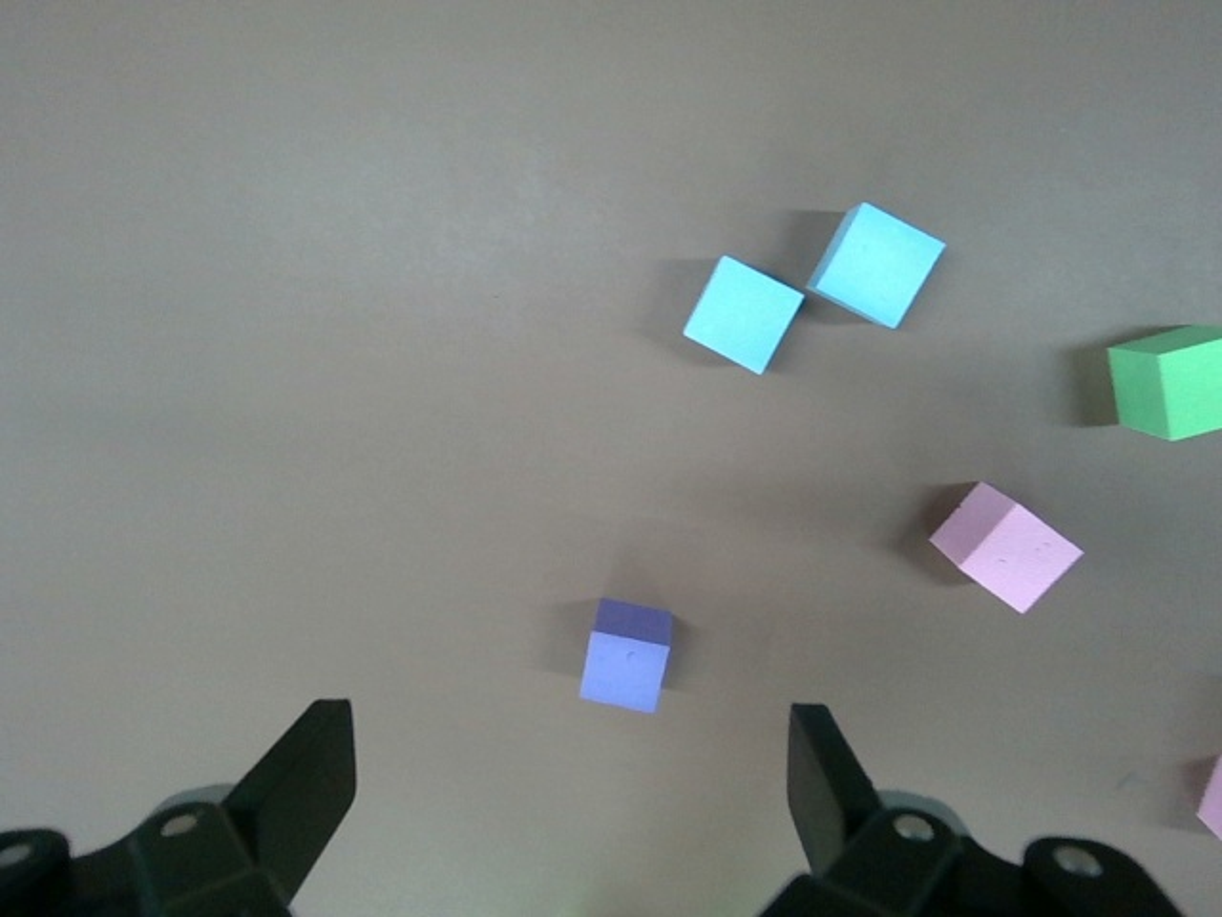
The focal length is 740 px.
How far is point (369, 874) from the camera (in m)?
0.709
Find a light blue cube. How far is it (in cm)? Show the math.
Position in the image: (871, 272)
Edges: (852, 309), (900, 220)
Apparent size = √((900 − 852)² + (309 − 220)²) = 101 px
True size ≈ 6.3 cm
Depth = focal length × true size ÷ apparent size = 740 × 6.3 ÷ 101 = 46.2 cm
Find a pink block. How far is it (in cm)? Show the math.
Position in the image: (995, 539)
Edges: (979, 582), (1030, 514)
Apparent size = √((1030 − 979)² + (582 − 514)²) = 85 px
True size ≈ 5.8 cm
Depth = focal length × true size ÷ apparent size = 740 × 5.8 ÷ 85 = 50.5 cm
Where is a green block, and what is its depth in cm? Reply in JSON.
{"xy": [1165, 373], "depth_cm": 48.0}
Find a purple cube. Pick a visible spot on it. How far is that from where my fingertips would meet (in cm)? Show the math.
Where the fingertips would meet: at (570, 746), depth ≈ 16.4 cm
Purple cube: at (631, 640), depth ≈ 56.3 cm
Ahead = object depth − fingertip depth = 56.3 − 16.4 = 39.9 cm
Right of the fingertips ≈ 2.1 cm
Down from the fingertips ≈ 7.0 cm
Straight-line distance = √(ahead² + right² + down²) = √(39.9² + 2.1² + 7.0²) = 40.6 cm
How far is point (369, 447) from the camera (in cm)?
60.7
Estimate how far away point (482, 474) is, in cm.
60.4
